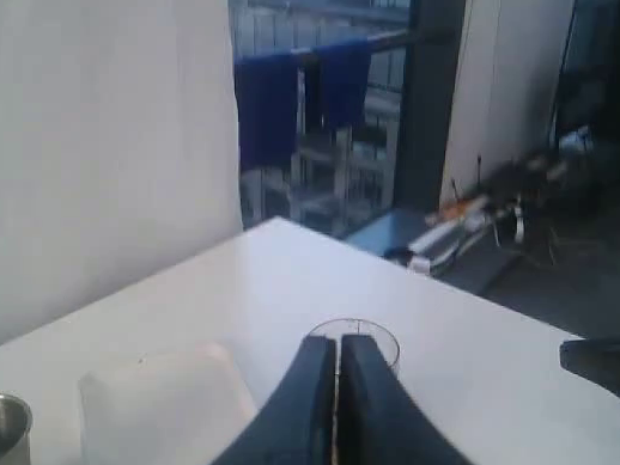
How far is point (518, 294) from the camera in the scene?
233.8 centimetres

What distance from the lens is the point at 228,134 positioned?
3.279ft

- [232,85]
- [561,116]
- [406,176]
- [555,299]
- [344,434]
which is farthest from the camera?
[561,116]

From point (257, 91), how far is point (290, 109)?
149 millimetres

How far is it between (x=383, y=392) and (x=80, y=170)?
2.606 feet

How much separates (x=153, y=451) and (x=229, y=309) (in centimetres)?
25.1

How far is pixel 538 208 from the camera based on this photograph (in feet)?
9.465

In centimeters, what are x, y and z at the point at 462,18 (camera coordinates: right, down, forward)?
(63.7, -89.5, 242.3)

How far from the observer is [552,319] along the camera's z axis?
2183mm

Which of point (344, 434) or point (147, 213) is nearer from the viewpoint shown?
point (344, 434)

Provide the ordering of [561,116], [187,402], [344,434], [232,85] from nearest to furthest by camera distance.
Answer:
1. [344,434]
2. [187,402]
3. [232,85]
4. [561,116]

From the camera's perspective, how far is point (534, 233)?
2805 mm

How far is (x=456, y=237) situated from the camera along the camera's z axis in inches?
98.69

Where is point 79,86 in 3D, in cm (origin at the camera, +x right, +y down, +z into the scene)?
(-29.6, -18.8, 76.7)

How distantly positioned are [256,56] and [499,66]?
1767 millimetres

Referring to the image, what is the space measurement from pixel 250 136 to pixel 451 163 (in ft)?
4.749

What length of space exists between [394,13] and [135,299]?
6.737ft

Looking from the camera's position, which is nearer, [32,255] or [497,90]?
[32,255]

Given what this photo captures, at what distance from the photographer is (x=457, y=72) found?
8.260ft

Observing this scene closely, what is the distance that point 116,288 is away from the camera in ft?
3.003

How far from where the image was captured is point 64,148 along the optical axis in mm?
780

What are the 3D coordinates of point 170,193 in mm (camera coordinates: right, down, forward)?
(-221, -63, 942)

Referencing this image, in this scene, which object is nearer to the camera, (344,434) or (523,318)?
(344,434)
